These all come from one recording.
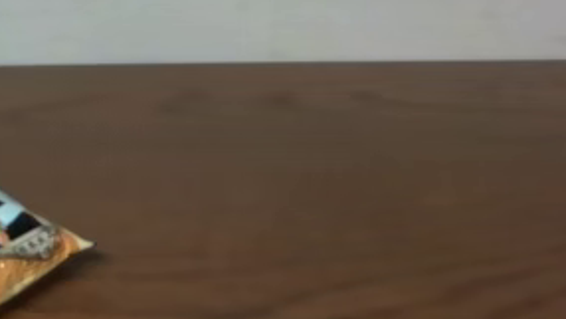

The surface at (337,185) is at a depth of 44.5 cm.
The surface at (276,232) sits 39.5 cm from the camera.
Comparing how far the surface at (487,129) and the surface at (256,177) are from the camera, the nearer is the surface at (256,177).
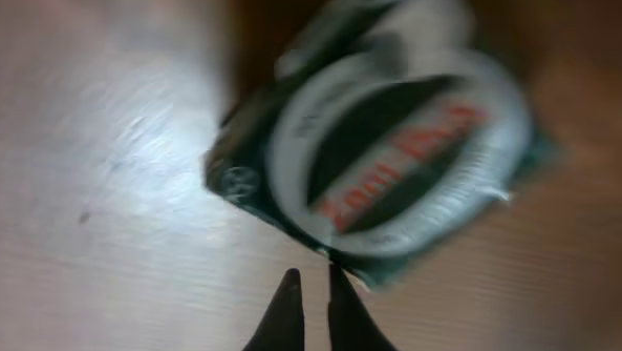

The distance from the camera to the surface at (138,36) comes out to 7.7 cm.
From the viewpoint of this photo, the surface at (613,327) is 17.7 cm away.
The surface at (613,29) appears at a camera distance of 9.0 cm.
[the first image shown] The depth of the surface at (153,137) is 48.3 cm.
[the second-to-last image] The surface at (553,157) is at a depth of 50.3 cm.
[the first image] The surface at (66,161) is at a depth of 44.5 cm.
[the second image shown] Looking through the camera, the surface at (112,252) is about 11.3 cm away.
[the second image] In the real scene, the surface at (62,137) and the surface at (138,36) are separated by 3.6 cm, point to point.
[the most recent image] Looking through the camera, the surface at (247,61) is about 8.4 cm away.
